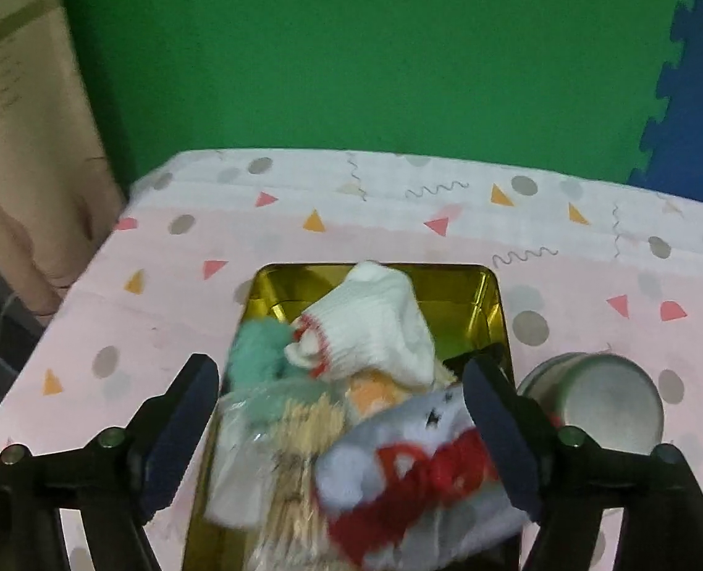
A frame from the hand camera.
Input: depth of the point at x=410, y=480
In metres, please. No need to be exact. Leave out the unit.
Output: 0.15
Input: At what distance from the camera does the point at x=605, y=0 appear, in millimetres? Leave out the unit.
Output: 228
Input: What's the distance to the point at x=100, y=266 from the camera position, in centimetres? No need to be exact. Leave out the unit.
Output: 36
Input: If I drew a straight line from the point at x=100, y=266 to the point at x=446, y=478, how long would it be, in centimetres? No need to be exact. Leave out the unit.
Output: 40
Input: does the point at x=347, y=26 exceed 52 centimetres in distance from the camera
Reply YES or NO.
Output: NO
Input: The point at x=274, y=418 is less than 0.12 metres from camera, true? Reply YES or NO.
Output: NO
